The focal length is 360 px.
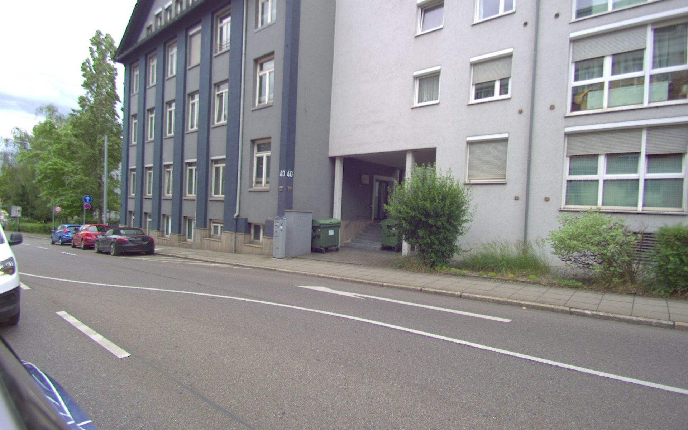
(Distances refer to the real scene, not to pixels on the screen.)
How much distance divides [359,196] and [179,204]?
10.8 metres

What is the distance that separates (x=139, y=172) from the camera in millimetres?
25283

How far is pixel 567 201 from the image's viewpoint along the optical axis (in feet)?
35.4

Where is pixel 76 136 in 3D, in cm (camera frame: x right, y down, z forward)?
(-2556, -736, 3487)

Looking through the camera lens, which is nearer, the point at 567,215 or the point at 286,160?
the point at 567,215

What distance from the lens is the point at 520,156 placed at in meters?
11.5

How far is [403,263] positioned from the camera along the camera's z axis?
1140 centimetres

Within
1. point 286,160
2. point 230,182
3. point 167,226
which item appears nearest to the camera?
point 286,160

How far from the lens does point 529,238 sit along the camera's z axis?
1120 centimetres

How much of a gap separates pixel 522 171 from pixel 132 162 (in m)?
26.3

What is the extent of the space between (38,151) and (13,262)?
57.6 m

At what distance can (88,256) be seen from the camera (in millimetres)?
17396

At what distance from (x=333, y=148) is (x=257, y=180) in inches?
154

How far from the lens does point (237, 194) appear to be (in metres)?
17.3

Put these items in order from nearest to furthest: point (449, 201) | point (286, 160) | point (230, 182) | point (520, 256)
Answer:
1. point (449, 201)
2. point (520, 256)
3. point (286, 160)
4. point (230, 182)

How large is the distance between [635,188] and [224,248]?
53.2ft

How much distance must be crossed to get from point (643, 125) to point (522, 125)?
9.71ft

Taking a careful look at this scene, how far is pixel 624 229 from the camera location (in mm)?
7965

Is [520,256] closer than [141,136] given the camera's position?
Yes

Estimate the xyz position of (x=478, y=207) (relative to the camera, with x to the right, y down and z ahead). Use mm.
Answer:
(4830, -218, 12312)

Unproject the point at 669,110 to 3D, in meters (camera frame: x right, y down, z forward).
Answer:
(8.47, -2.55, 9.14)

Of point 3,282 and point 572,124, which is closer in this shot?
point 3,282

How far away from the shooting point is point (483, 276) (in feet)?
32.1
